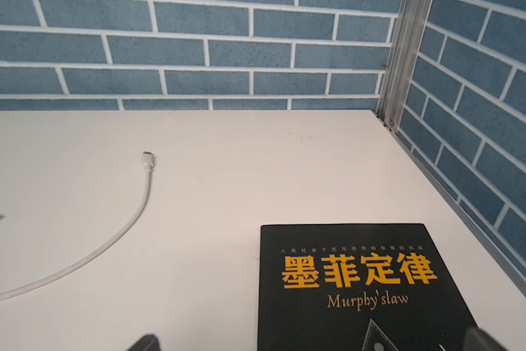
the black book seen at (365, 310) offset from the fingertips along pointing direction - 8.9 centimetres
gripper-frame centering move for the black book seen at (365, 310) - 4.2 centimetres to the right; 9.3 centimetres down
